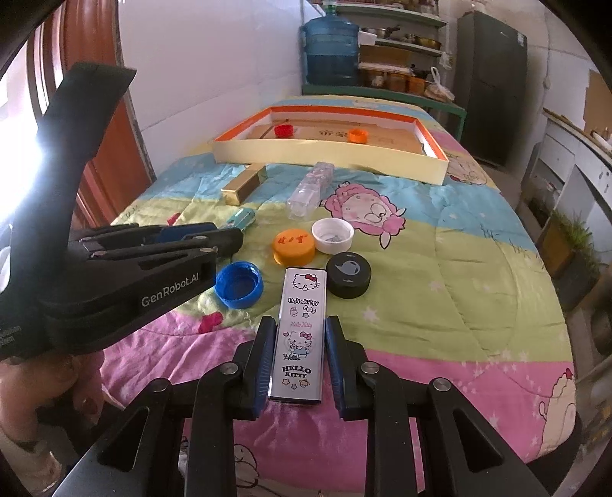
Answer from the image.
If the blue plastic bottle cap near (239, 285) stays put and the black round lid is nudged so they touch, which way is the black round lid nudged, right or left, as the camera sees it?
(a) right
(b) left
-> (b)
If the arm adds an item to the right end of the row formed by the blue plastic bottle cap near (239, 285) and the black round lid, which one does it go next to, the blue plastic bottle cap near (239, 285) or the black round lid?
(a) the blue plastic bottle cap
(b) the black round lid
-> (b)
